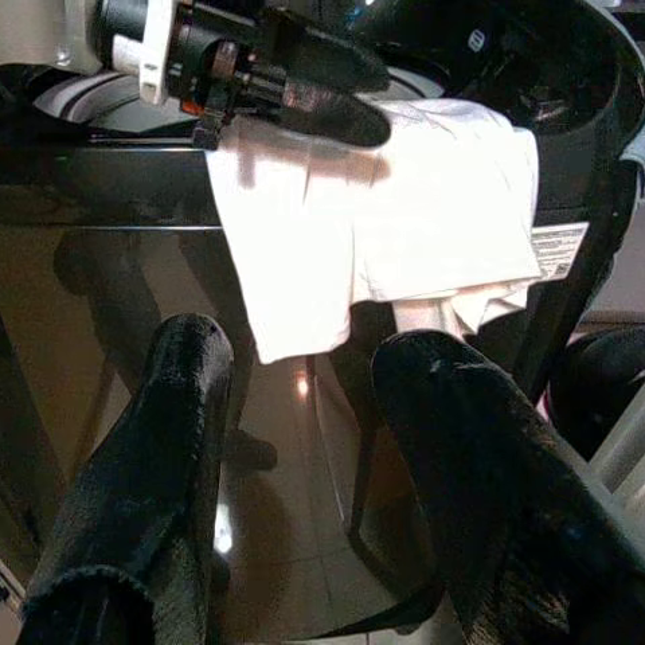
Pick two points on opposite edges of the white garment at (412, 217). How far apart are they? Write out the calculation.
Real size ≈ 18.1 cm
Opposite edges: (229, 244), (535, 199)
Apparent size = √((535 - 229)² + (244 - 199)²) = 309 px
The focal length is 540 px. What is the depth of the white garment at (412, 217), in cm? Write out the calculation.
Distance = focal length · real size / apparent size = 540 · 18.1 / 309 = 31.6 cm
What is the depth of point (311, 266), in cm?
31.7
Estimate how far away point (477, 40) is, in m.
0.482
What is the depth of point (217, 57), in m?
0.231
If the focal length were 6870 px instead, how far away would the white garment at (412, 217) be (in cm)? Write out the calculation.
Distance = focal length · real size / apparent size = 6870 · 18.1 / 309 = 402.4 cm
